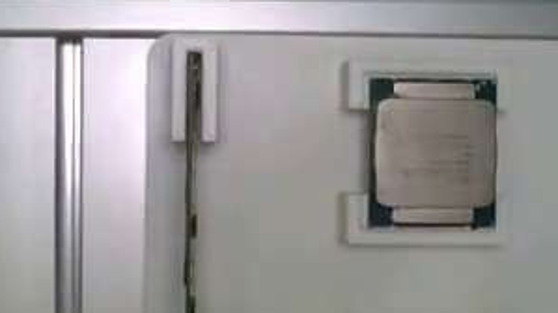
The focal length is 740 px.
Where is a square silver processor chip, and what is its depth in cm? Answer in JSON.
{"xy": [433, 144], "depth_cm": 25.5}
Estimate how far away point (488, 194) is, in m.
0.255
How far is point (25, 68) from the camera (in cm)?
27.5
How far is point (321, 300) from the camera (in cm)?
26.5
